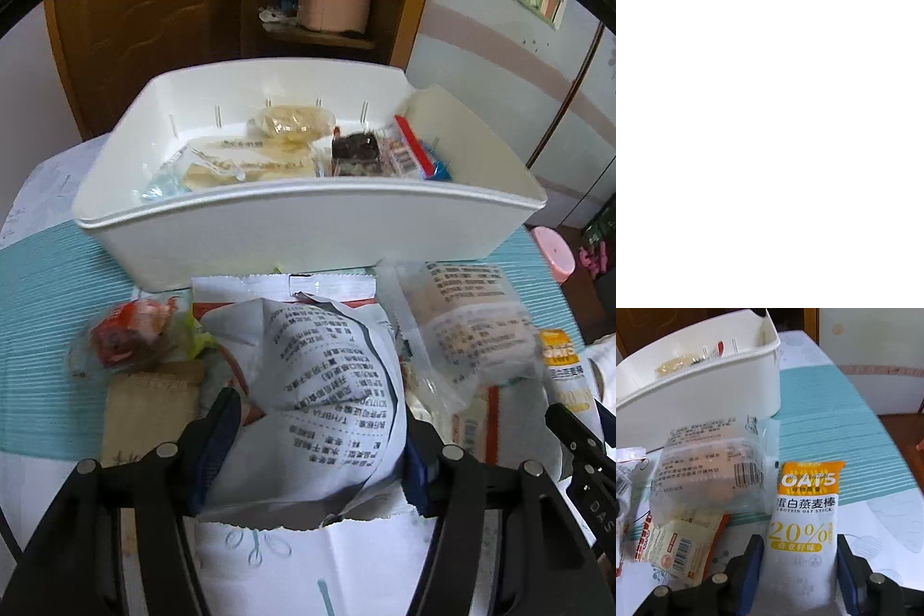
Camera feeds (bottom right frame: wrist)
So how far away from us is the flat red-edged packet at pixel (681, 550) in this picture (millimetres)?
128 millimetres.
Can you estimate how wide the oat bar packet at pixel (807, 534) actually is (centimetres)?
3.8 centimetres.
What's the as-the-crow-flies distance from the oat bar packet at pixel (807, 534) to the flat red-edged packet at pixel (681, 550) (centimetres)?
9.6 centimetres.
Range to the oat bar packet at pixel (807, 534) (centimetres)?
11.0 centimetres.
